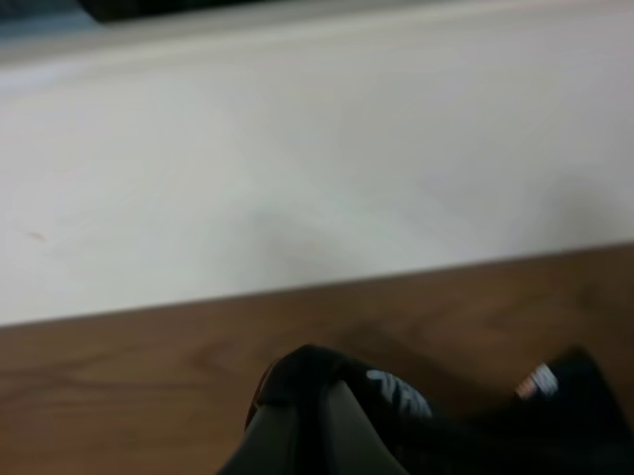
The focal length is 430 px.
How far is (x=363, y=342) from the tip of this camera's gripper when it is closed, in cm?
49.1

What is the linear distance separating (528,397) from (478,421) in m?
0.068

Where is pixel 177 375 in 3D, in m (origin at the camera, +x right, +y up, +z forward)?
(-0.183, -0.181, 0.559)

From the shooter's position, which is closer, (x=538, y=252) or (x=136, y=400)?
(x=136, y=400)

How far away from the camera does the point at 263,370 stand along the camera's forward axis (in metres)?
0.554

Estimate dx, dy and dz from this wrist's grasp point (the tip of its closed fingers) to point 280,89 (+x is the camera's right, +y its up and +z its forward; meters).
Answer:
(-0.034, 0.182, 0.333)

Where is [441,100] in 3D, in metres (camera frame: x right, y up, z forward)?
(0.132, 0.144, 0.453)

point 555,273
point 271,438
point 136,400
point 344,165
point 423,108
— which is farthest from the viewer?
point 555,273

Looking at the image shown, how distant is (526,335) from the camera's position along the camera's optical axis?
55.7cm

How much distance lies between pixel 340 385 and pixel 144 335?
0.593 meters

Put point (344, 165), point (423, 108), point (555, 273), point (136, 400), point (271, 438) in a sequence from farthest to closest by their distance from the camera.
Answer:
point (555, 273) → point (136, 400) → point (344, 165) → point (423, 108) → point (271, 438)

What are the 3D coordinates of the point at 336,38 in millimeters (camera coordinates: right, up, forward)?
(18, 186, 401)

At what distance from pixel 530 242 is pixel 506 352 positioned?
17.6 cm

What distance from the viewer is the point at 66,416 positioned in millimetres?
529

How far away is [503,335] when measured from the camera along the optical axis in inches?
22.04

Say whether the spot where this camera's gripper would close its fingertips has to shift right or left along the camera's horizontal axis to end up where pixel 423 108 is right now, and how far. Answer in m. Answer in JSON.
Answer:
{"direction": "right", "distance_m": 0.116}

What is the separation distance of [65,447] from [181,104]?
16.71 inches

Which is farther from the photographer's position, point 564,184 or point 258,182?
point 564,184

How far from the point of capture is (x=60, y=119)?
42.7 centimetres

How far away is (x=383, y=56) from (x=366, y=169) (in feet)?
0.432

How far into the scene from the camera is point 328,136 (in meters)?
0.470

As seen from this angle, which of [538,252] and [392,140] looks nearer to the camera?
[392,140]

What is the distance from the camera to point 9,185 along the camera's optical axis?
1.553 ft

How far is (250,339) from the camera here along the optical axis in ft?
1.926

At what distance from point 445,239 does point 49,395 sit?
569 mm

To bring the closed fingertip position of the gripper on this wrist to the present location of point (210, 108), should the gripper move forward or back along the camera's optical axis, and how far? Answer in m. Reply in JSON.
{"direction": "forward", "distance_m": 0.340}

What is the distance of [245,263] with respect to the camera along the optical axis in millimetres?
594
